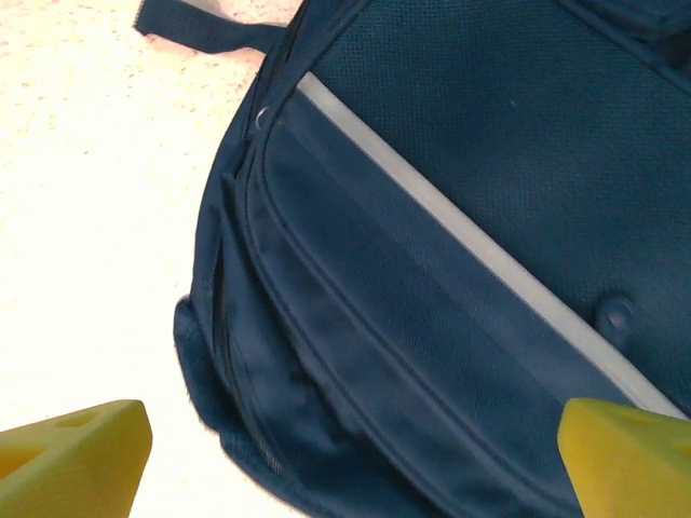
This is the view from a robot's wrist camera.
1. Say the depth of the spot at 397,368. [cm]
That's 18.0 cm.
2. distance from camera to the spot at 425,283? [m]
Close to 0.183 m.
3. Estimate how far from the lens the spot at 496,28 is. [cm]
It's 18.3 cm away.
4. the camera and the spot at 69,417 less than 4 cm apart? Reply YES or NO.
NO.
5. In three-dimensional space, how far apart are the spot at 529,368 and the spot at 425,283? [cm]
It's about 5.3 cm.
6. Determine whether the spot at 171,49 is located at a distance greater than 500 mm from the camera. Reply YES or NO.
NO.
